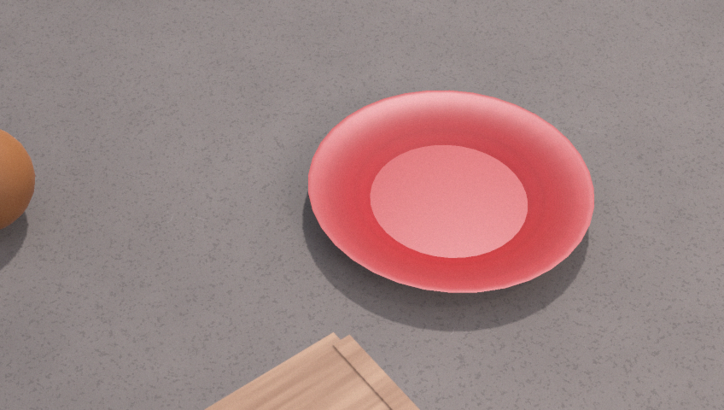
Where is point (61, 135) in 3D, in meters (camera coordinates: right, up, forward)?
(-0.175, 0.040, 0.612)

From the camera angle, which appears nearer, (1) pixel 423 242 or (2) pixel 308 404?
(2) pixel 308 404

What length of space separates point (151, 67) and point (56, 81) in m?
0.06

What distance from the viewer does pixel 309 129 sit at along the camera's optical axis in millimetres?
619

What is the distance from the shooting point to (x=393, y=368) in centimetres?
50.2

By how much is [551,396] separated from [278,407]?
0.25 m

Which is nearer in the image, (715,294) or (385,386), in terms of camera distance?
(385,386)

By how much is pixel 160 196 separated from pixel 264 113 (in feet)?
0.29

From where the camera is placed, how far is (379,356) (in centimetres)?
50.7

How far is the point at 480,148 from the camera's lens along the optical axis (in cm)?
60.3

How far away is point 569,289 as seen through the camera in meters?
0.54

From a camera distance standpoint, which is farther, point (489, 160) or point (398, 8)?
point (398, 8)

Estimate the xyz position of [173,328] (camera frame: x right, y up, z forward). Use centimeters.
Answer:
(-9.2, -6.1, 51.6)

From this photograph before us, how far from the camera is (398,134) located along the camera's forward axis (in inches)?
23.76

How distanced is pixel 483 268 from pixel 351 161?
0.338 feet

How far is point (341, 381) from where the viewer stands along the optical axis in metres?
0.27

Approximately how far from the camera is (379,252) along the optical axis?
0.54m
